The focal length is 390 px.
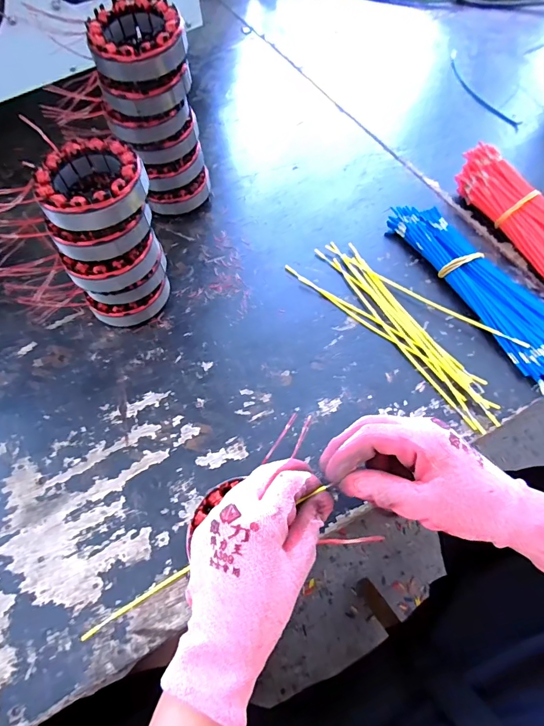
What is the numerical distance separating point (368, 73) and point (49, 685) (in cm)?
81.0

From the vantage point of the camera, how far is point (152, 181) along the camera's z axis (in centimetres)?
46.4

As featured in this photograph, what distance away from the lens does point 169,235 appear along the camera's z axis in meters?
0.494

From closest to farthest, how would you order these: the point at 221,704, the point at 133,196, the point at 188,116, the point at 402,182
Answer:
the point at 221,704, the point at 133,196, the point at 188,116, the point at 402,182

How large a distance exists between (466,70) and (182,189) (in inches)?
19.45

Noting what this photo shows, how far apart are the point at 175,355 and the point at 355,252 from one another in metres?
0.235

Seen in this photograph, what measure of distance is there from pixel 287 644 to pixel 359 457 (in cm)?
68.7

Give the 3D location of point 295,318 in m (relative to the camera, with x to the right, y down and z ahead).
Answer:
(0.025, -0.047, 0.424)

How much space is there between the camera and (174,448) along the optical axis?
36.2 cm

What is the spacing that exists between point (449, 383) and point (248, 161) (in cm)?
39.8

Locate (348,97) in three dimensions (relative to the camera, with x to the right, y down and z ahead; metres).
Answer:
(0.113, -0.391, 0.588)

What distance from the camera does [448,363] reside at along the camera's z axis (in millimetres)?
384

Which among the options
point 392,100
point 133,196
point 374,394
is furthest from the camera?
point 392,100

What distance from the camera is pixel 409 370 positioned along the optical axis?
389mm

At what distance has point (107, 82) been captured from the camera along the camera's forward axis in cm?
36.9

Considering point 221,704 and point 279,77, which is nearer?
point 221,704

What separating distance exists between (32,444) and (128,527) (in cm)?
13.0

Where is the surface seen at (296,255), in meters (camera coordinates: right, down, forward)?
(0.029, -0.126, 0.463)

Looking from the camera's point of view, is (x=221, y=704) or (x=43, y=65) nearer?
(x=221, y=704)

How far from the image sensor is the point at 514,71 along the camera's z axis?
0.613m

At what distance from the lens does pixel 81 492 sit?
1.136 feet

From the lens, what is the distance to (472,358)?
0.390 metres

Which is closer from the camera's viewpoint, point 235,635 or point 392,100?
point 235,635
